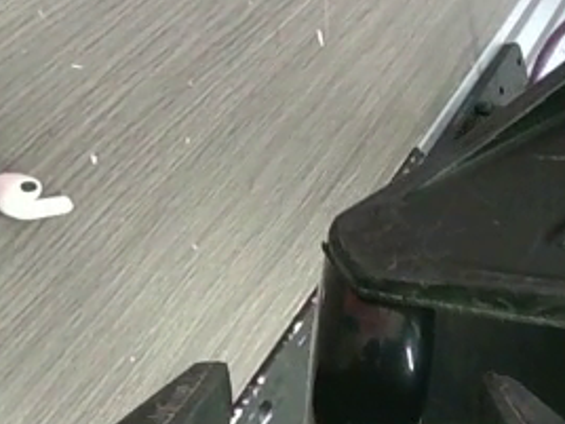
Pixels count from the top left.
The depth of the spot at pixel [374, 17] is 466 millimeters.
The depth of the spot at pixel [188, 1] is 355 millimeters.
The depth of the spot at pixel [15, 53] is 290 millimeters.
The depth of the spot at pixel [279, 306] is 396 millimeters.
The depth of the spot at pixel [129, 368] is 324 millimeters.
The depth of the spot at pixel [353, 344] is 128 millimeters.
